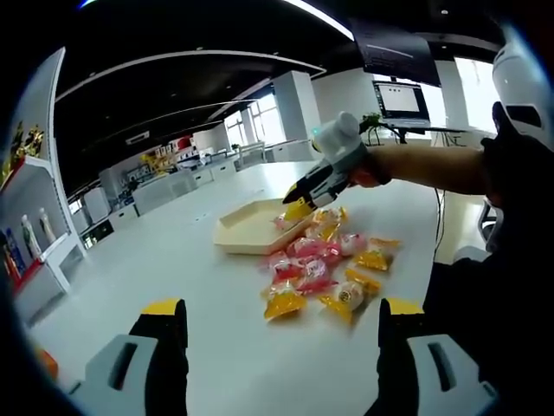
[request] Where along the depth axis is the point at (304, 310), counting from the camera, in centimeters? Tell me briefly.
[reply] It's about 18.6 cm away.
[request] What's the z-distance of the point at (371, 211) from the camera, in centimeters? Tell me briefly.
[reply] Roughly 35.5 cm.
[request] How far away from the viewer does the point at (273, 334) sit, in centimeters? Tell me briefly.
[reply] It's roughly 16.3 cm from the lens.
[request] The point at (370, 84) and the point at (168, 151): how much farther off is the second one, in centimeters? Tell me briefly.
[reply] It's 202.2 cm farther away.
[request] What is the depth value of the point at (429, 159), in centimeters? Tell me briefly.
[reply] Roughly 21.6 cm from the viewpoint.
[request] Compute the depth of the point at (317, 120) in camera coordinates. Report lengths in centimeters. Tell me briefly.
[reply] Depth: 396.7 cm.
